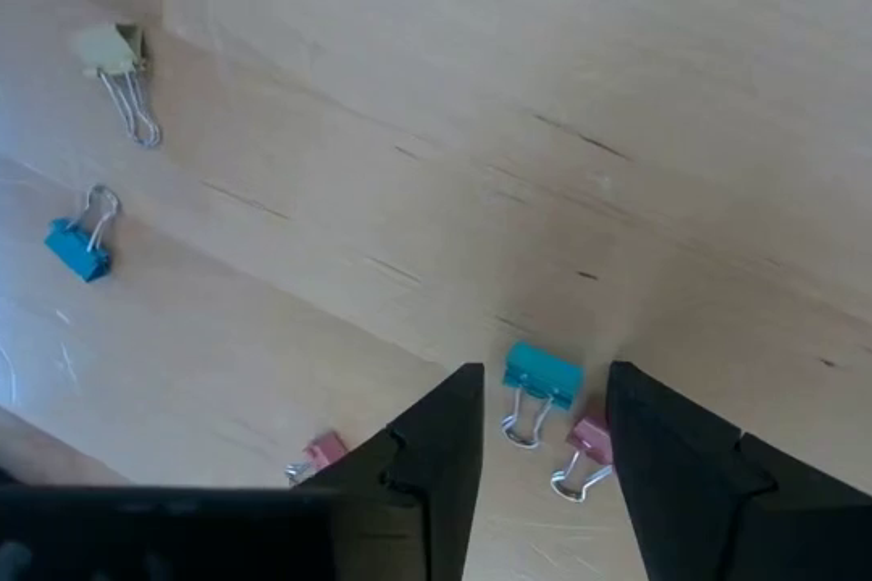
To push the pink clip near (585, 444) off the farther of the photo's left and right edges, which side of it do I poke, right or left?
right

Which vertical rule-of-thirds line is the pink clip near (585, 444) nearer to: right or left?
right

